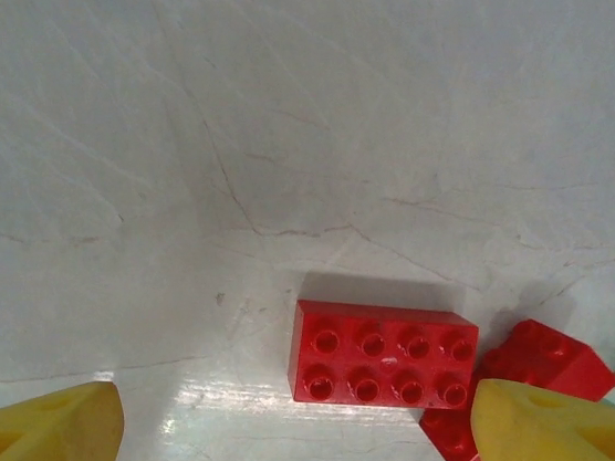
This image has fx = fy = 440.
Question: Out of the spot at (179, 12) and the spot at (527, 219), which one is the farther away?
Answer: The spot at (527, 219)

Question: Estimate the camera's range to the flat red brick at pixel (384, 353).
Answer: 0.15 m

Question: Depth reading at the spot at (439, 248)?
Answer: 0.17 m

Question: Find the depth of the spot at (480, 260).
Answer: 0.17 m

